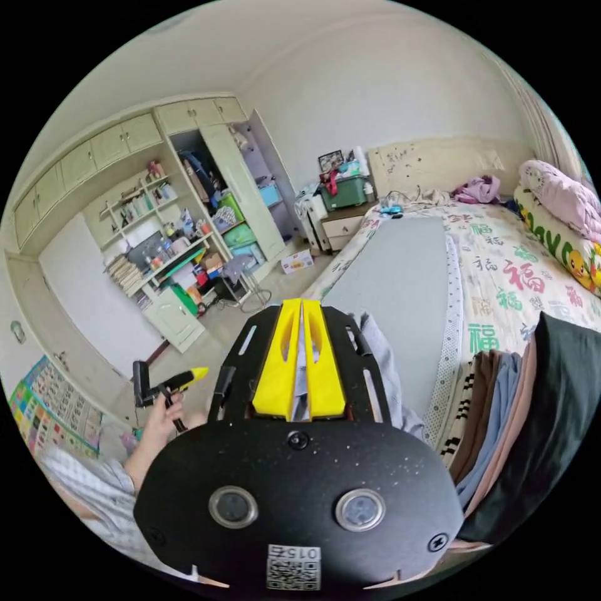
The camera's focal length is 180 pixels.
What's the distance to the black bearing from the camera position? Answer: not in this picture
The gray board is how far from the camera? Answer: about 0.64 meters
